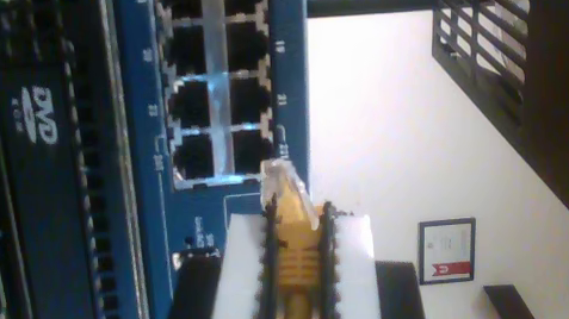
How far back from the lens is the DVD logo? Use meters. A rough figure will do. Number only.
Answer: 0.16
